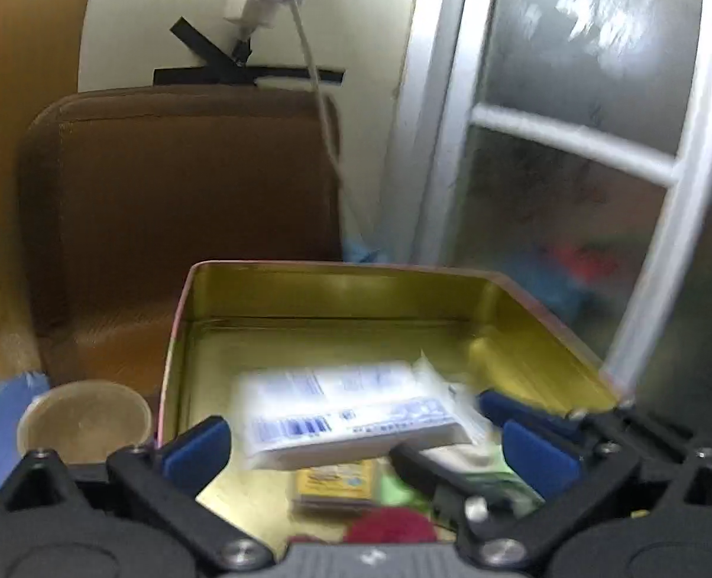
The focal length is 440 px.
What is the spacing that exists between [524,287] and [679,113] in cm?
28.9

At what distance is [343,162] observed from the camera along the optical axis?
55.1 centimetres

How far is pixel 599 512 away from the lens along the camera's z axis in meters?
0.065

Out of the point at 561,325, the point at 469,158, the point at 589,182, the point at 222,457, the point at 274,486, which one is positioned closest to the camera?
the point at 222,457

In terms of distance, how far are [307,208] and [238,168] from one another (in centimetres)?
10.3

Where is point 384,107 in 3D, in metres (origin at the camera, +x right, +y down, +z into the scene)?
(0.036, -0.242, 0.552)

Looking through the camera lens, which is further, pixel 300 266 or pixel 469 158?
pixel 469 158

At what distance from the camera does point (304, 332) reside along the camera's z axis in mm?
403

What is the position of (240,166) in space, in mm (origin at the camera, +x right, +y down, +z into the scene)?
(-113, -121, 413)

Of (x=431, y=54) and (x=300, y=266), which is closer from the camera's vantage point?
(x=300, y=266)

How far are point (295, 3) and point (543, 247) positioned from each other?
385mm

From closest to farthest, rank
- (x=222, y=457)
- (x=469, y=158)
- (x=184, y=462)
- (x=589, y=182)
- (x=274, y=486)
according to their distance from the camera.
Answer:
(x=184, y=462) → (x=222, y=457) → (x=274, y=486) → (x=589, y=182) → (x=469, y=158)

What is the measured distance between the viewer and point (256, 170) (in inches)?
16.82

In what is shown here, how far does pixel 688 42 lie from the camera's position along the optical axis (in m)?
0.302

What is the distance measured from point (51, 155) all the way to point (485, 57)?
50.5 cm

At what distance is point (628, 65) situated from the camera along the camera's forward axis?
366mm

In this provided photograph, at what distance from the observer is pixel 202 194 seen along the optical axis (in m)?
0.396

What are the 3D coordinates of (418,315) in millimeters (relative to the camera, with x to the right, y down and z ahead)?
(63, 27, 437)

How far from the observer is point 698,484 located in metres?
0.068

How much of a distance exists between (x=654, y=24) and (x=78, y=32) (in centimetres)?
55.8

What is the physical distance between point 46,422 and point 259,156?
0.317 m

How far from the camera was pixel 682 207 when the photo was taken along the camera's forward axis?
0.322m

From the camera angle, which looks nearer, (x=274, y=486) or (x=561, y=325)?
(x=274, y=486)
